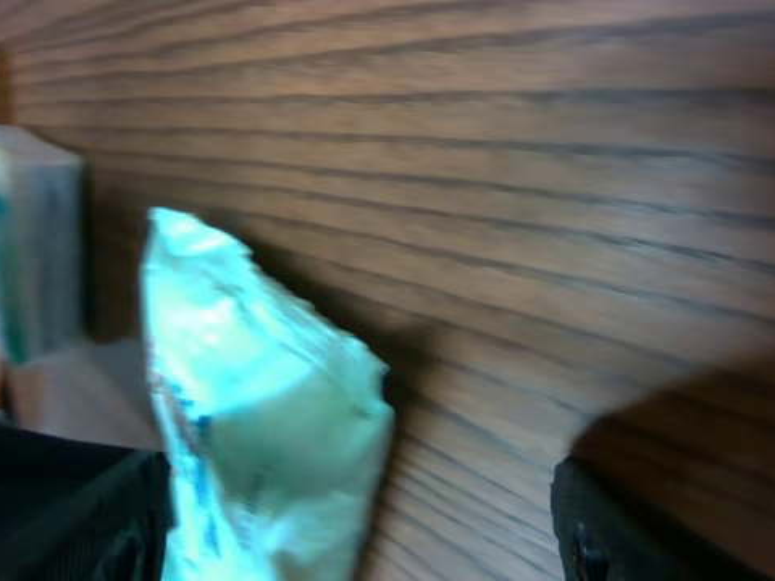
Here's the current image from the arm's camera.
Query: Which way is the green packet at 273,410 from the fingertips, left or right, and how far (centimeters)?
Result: Left by 2 cm.
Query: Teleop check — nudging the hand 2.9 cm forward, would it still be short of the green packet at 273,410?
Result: No.
